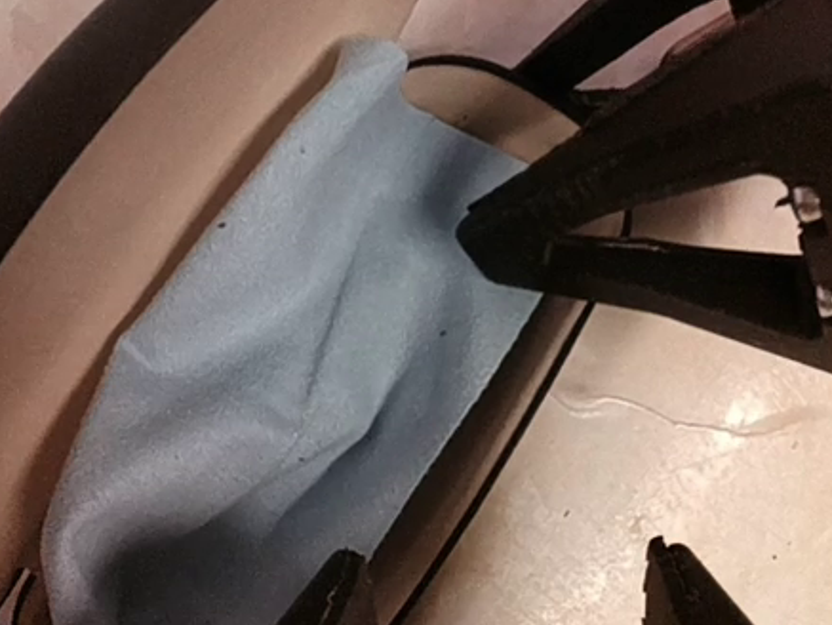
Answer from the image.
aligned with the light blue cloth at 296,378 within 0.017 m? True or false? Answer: False
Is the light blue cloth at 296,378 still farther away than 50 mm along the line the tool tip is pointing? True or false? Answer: False
